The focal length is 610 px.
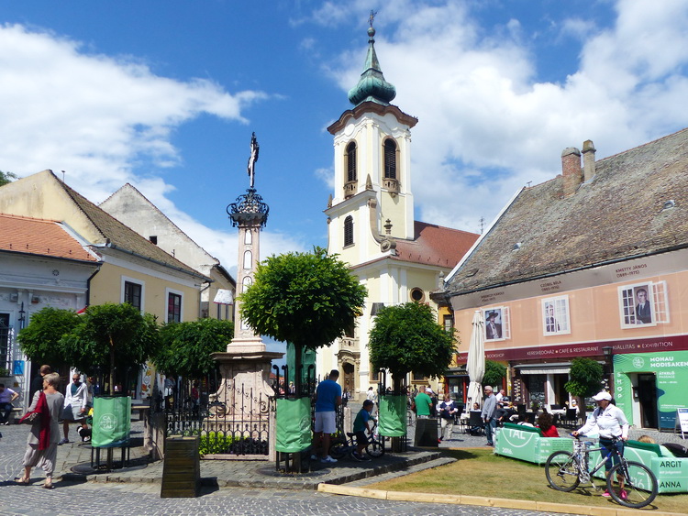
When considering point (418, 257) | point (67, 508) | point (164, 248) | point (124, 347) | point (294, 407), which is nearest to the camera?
point (67, 508)

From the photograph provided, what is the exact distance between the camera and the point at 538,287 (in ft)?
87.2

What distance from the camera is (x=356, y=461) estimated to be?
11.5 metres

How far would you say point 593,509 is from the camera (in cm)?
822

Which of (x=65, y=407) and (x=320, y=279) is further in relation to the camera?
(x=65, y=407)

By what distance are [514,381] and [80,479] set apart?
2122 centimetres

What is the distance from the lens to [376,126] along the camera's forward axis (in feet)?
153

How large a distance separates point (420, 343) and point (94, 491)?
270 inches

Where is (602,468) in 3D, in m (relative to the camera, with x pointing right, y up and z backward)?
(4.21, -3.44, -9.97)

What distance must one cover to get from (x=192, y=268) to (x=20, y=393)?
1377 centimetres

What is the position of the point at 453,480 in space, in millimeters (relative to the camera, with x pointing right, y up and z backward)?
(1862, -3786, -10383)

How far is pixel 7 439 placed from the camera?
15.7 m

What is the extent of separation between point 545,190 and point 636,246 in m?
11.7

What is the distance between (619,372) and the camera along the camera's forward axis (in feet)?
73.9

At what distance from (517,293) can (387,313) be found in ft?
50.7

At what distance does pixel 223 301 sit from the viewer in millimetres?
28578

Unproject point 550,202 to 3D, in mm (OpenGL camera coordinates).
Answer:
(10912, 2952, -32250)

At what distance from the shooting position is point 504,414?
53.5 feet

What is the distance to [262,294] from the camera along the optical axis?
10602mm

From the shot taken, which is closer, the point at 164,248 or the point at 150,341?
the point at 150,341

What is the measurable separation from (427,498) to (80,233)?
2175 centimetres

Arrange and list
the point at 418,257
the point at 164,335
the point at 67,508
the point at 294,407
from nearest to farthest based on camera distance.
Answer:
the point at 67,508, the point at 294,407, the point at 164,335, the point at 418,257

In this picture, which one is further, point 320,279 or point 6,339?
point 6,339
